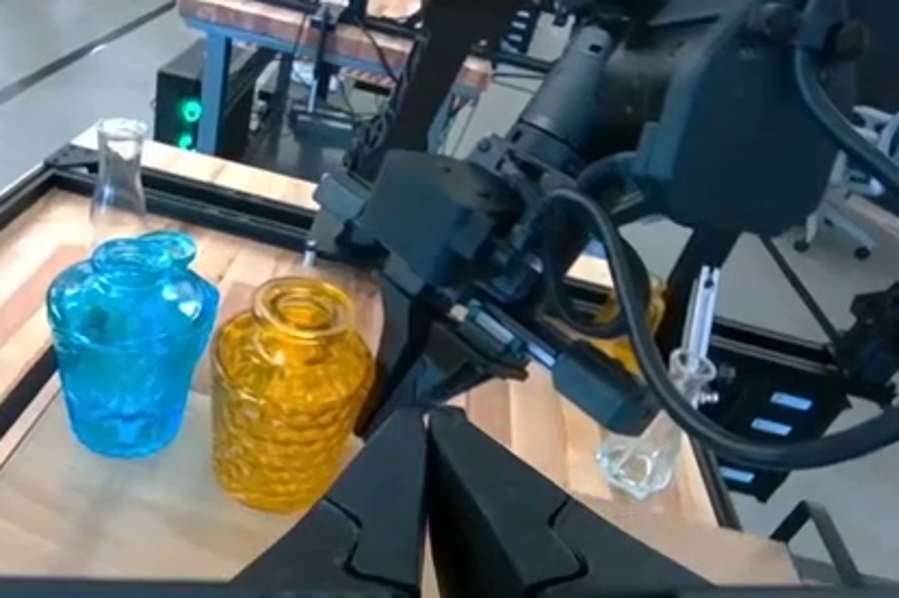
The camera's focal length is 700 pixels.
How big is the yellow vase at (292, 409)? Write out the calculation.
Physical size: about 11.1 cm
Edge pixels: (292, 278), (292, 510)
Size in the image = 510 - 278 = 232 px
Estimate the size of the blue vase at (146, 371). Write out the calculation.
Physical size: about 10.3 cm
Edge pixels: (120, 239), (161, 447)
Size in the image = sqrt((161 - 120)^2 + (447 - 239)^2) = 212 px
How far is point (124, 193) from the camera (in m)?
0.69
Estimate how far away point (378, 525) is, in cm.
6.7
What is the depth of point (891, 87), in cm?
331.8
